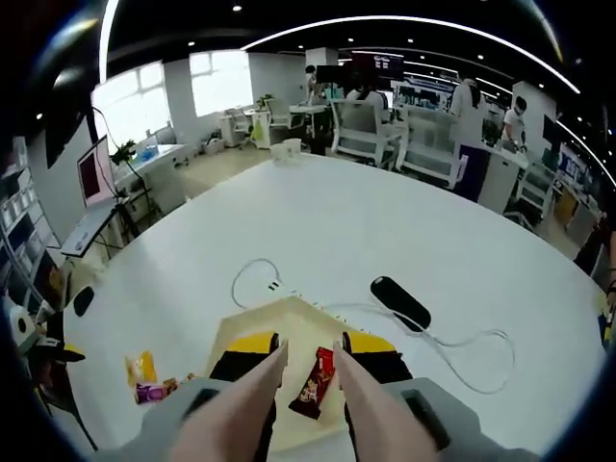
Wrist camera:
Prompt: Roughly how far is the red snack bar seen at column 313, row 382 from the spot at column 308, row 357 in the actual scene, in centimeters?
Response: 4.1 cm

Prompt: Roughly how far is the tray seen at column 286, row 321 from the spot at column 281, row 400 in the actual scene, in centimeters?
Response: 11.9 cm

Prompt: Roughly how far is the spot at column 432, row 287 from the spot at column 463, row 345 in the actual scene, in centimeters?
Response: 12.4 cm

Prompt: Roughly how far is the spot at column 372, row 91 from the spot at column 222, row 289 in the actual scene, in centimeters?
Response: 168.8 cm

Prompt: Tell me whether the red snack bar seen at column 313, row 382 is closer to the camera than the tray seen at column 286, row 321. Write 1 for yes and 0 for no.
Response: 1

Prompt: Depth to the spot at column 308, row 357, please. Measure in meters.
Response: 0.240 m

